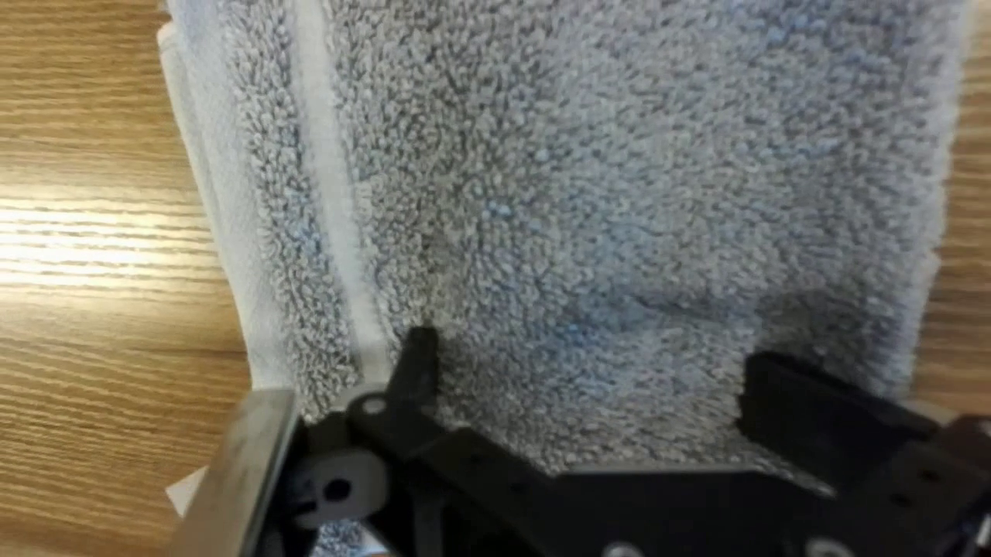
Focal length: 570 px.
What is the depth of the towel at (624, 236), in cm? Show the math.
Physical size ≈ 17.5 cm
Endpoints: (216, 236), (939, 236)
Size in pixels = 939 - 216 = 723 px
Distance = focal length * physical size / size in pixels = 570 * 17.5 / 723 = 13.8 cm
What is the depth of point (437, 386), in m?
0.154
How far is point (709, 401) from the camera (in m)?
0.144
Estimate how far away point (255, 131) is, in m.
0.143
